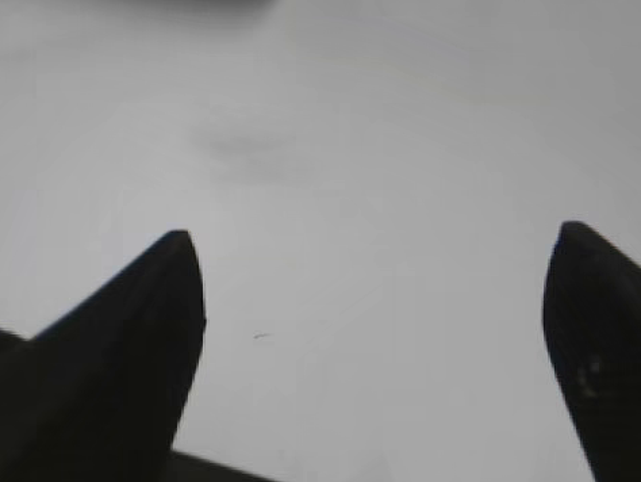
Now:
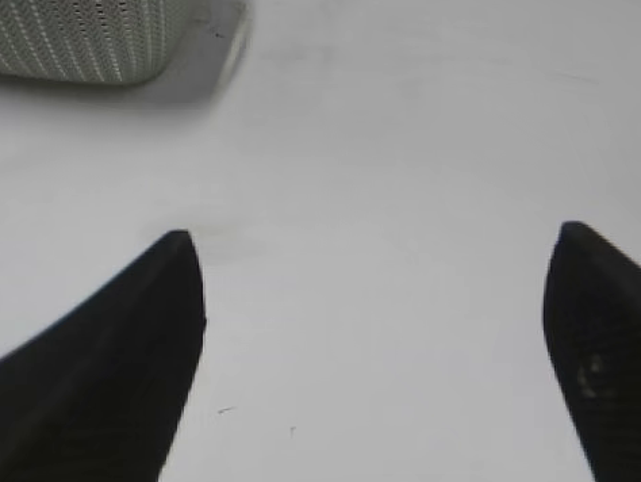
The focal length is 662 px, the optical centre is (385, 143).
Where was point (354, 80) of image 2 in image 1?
out of view
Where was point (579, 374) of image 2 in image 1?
on the gripper
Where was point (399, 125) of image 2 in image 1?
[470, 45]
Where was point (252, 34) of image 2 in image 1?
out of view
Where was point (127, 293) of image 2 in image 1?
on the gripper
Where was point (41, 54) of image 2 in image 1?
out of view
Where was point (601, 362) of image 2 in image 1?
on the gripper
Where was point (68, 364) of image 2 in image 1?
on the gripper
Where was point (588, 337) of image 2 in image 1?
on the gripper
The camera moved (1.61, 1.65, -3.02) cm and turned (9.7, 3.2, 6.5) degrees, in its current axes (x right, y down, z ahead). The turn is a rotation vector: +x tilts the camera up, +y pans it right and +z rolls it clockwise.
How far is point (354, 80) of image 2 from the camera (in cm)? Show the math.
In image 1: out of view, so can't triangulate
Estimated depth ≈ 44.6 cm
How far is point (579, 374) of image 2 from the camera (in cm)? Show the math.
In image 1: it moves with the camera, so can't triangulate
Estimated depth ≈ 10.8 cm
